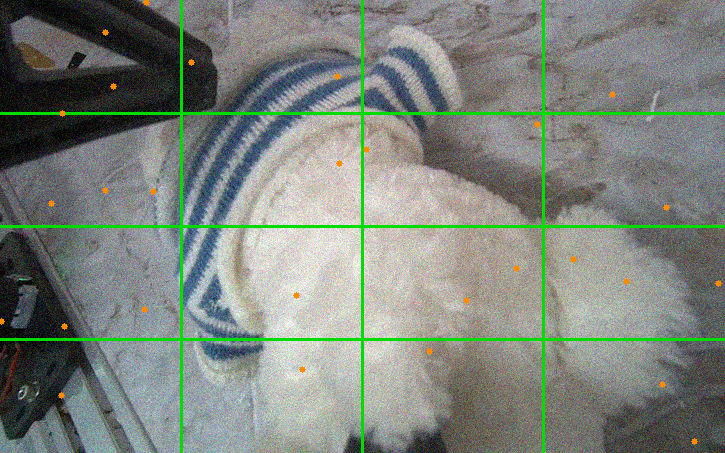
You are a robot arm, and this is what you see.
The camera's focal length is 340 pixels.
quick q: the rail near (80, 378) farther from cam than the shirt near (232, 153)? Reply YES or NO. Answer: YES.
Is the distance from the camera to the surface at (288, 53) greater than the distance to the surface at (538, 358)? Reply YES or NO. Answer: YES.
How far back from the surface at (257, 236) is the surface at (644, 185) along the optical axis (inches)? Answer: 1 inch.
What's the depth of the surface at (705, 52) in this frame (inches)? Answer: 6 inches.
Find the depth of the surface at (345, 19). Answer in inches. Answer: 11 inches.
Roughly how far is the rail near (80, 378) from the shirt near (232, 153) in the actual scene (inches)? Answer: 10 inches.
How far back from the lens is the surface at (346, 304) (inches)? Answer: 3 inches.
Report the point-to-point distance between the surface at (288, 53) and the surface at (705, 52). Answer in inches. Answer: 8 inches.
